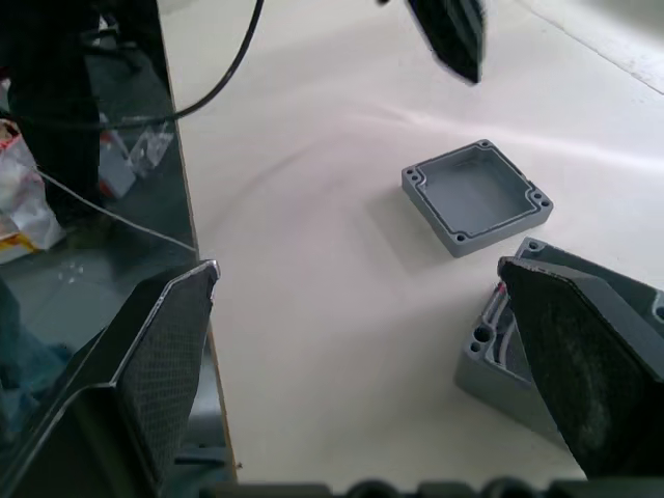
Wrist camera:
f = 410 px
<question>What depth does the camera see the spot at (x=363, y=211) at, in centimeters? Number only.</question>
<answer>28.7</answer>
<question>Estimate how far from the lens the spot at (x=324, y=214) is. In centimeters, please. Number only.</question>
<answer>29.1</answer>
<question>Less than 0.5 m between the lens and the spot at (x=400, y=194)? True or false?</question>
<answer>true</answer>
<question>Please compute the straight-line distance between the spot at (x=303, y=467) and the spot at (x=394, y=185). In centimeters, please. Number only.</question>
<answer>19.2</answer>
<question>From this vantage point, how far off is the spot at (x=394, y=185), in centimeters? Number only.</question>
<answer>29.8</answer>
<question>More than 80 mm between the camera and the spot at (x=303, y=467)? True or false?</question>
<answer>true</answer>
